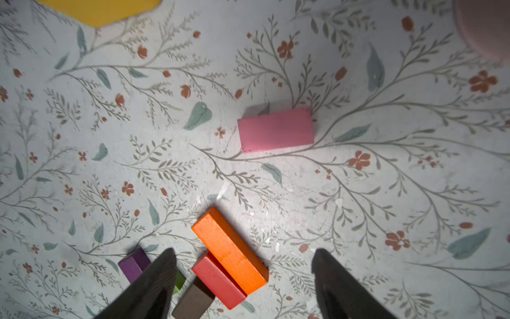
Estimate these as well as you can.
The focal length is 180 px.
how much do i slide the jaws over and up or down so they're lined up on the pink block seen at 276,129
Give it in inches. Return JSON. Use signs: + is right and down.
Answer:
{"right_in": 0.9, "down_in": -1.6}
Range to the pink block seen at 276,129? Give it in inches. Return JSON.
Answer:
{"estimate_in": 5.8}
